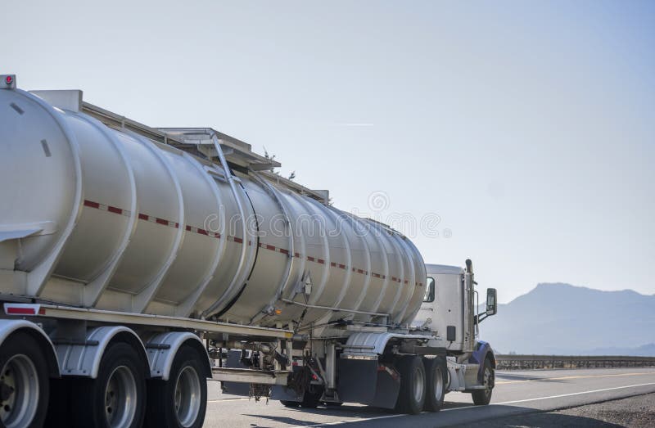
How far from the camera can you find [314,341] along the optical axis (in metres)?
15.4

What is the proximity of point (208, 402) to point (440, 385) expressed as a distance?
473 centimetres

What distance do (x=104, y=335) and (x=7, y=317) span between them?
97 centimetres

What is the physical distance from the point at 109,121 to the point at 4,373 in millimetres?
3736

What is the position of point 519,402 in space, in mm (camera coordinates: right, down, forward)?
(4525, 4438, 20766)

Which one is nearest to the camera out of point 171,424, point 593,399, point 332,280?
point 171,424

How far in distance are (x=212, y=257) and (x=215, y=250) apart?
4.1 inches

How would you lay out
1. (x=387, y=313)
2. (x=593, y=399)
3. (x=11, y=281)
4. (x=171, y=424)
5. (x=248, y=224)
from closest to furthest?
(x=11, y=281) < (x=171, y=424) < (x=248, y=224) < (x=387, y=313) < (x=593, y=399)

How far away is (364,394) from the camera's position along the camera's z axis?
1541cm

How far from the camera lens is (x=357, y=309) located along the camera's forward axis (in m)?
16.2

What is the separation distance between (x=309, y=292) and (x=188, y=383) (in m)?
3.80

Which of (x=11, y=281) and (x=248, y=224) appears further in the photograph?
(x=248, y=224)

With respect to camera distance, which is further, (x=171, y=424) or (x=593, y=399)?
(x=593, y=399)

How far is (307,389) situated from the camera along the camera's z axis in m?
16.7

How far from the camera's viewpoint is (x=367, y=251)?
16.3m

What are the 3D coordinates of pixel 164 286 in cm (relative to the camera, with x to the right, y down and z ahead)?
(-190, 85, 1024)

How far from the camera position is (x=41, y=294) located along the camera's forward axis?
821 centimetres

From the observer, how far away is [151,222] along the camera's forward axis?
947cm

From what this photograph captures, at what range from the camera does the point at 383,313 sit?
1755 cm

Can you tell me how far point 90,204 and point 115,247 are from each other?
2.31 feet

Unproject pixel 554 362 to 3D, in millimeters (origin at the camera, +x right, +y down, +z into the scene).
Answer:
(14456, 9481, 56062)

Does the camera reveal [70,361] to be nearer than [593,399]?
Yes

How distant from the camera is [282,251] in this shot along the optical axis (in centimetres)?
1278
